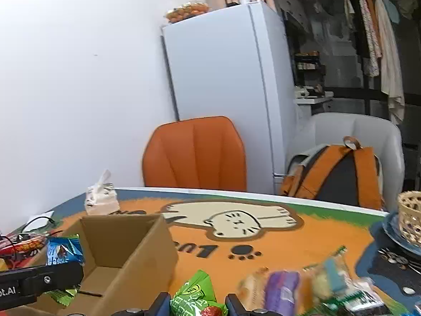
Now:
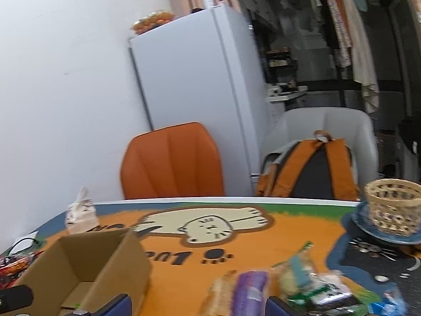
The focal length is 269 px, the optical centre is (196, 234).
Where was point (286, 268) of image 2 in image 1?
[319, 270]
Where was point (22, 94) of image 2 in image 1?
[50, 71]
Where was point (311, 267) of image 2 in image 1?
[346, 272]
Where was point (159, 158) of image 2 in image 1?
[182, 149]
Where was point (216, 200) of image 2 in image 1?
[243, 196]
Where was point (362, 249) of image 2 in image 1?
[390, 260]
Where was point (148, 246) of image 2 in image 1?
[175, 236]
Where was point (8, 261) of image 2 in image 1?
[21, 238]
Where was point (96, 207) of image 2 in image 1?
[117, 191]
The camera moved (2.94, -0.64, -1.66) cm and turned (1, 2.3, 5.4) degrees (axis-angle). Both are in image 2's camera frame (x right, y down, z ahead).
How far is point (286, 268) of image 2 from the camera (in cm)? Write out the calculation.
Match in image 1: (319, 270)
Lens distortion: too large to triangulate
Depth by eye ≈ 32.3 cm
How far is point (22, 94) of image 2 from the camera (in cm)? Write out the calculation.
Match in image 1: (50, 71)
Lens distortion: too large to triangulate
Depth by eye ≈ 73.7 cm
